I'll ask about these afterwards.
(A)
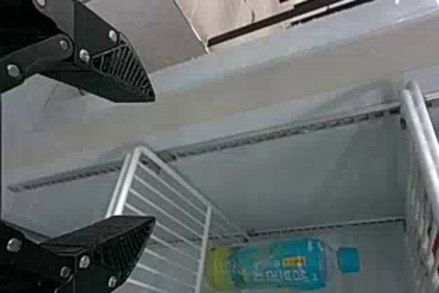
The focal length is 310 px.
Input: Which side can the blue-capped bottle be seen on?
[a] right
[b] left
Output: a
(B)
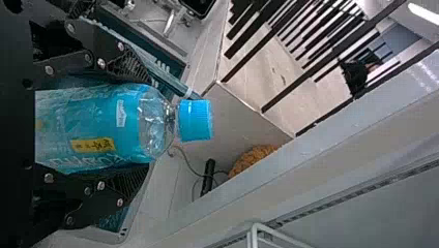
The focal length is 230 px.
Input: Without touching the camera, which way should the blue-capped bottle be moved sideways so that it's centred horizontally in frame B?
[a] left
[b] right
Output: b
